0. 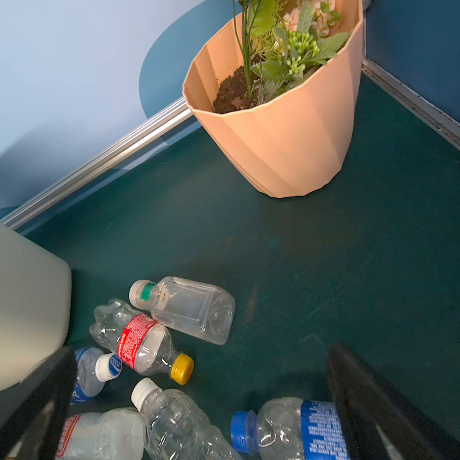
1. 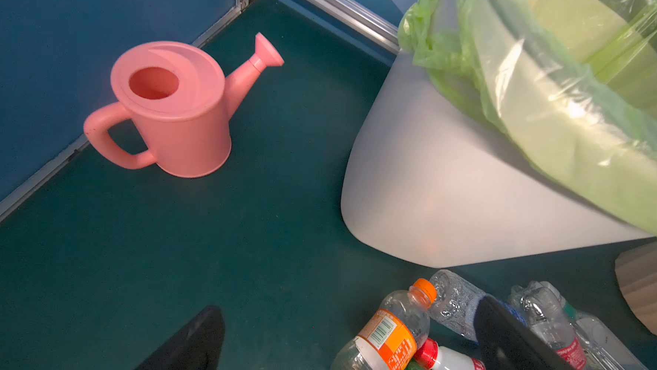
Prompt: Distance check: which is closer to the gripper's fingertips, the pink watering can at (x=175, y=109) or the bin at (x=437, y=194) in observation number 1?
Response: the bin

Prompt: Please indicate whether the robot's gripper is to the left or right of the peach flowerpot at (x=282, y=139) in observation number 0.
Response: left

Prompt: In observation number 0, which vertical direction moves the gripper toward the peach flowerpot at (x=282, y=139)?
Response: up

